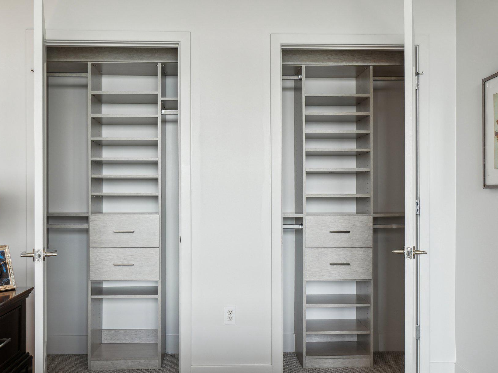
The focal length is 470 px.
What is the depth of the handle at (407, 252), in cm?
230.4
